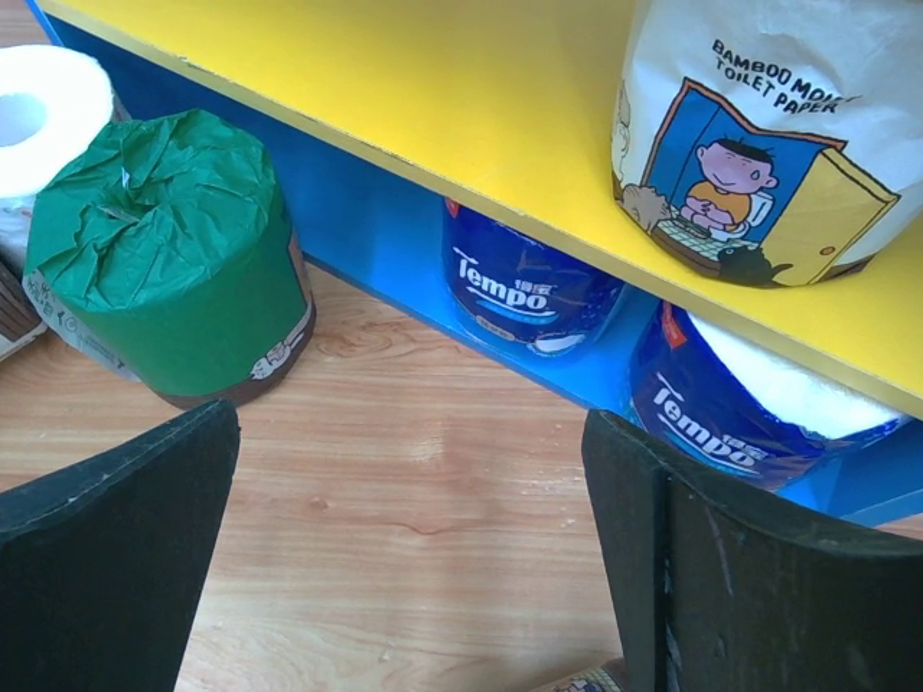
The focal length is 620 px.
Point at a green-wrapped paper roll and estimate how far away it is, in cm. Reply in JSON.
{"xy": [165, 255], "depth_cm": 27.0}
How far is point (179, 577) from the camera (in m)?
0.116
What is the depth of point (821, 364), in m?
0.226
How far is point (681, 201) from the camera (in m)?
0.215
